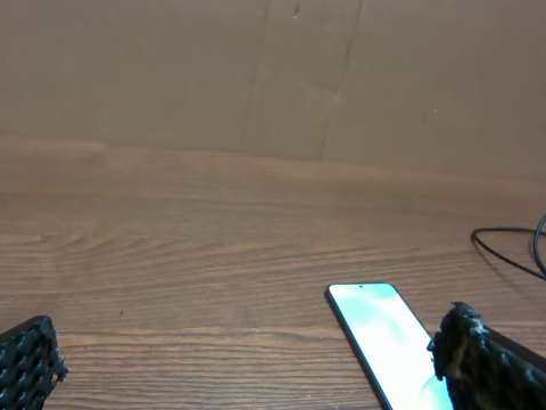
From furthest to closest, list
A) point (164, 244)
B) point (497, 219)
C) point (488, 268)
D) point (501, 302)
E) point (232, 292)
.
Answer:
1. point (497, 219)
2. point (488, 268)
3. point (501, 302)
4. point (164, 244)
5. point (232, 292)

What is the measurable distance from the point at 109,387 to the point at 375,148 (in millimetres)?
586

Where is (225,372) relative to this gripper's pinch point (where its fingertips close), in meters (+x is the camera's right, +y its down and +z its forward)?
(-0.026, 0.091, 0.178)

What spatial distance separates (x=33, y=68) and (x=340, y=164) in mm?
510

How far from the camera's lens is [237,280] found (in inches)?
14.20

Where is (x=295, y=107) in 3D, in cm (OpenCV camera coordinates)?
(3.5, -16.0, 61.5)

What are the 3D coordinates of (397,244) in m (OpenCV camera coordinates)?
(0.156, 0.050, 0.485)

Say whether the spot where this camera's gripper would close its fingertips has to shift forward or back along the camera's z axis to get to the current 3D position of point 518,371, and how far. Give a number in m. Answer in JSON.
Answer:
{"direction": "back", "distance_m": 0.022}

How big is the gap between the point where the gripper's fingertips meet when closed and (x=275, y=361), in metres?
0.22

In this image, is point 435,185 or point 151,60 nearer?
point 151,60

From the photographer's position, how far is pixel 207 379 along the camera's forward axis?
26.4 cm

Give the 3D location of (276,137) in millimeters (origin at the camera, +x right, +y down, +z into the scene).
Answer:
(5, -115, 632)

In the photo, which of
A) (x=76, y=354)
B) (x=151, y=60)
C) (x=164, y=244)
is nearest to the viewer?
(x=76, y=354)

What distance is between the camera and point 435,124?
0.70m

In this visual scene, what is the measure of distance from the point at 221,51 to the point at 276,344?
16.69 inches

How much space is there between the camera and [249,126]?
61.0cm

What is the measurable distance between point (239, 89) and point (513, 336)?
46.5cm

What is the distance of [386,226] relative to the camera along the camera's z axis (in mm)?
520

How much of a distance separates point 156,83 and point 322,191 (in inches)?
11.72

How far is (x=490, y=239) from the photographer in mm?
547

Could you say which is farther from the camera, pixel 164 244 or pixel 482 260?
pixel 482 260

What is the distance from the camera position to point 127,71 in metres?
0.52

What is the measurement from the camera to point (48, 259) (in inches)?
12.89

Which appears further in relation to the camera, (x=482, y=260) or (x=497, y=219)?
(x=497, y=219)

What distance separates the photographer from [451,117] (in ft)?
2.30

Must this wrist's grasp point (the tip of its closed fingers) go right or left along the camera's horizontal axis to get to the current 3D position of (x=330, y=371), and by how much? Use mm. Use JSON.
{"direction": "right", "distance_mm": 55}

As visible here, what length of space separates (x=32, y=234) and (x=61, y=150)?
0.683 ft
